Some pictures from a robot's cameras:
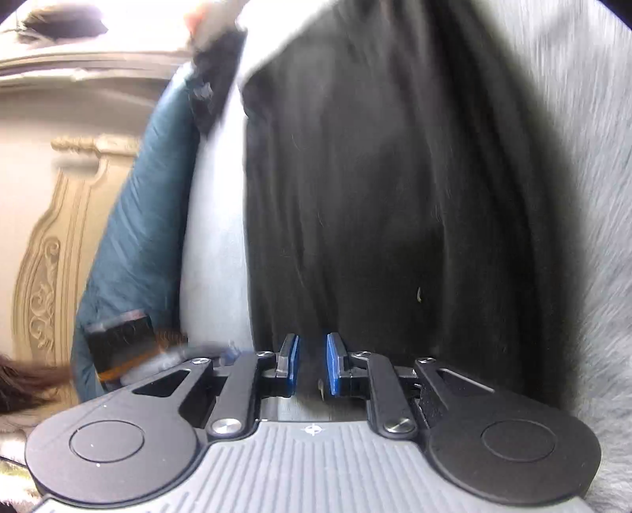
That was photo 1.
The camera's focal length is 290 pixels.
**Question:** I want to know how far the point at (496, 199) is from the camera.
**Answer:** 4.6 in

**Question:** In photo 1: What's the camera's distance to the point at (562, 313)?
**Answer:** 3.4 in

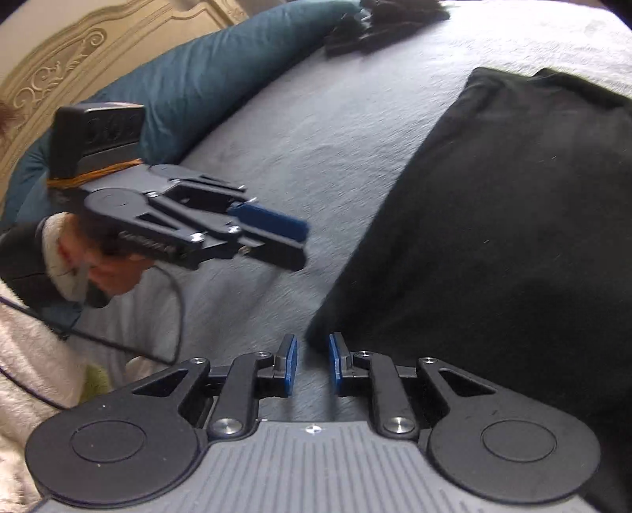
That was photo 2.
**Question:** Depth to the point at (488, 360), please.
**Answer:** 5.0 in

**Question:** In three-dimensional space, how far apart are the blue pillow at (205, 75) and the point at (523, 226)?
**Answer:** 26.5 in

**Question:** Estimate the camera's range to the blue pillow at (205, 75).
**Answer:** 20.7 in

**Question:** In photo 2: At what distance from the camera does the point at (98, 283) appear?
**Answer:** 8.6 in

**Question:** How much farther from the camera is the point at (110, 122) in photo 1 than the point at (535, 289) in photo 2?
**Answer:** 38.6 in

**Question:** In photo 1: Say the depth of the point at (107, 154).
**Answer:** 42.3 in

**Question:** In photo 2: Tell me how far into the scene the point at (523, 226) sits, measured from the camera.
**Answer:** 5.5 in

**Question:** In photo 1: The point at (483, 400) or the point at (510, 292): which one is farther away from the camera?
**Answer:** the point at (510, 292)

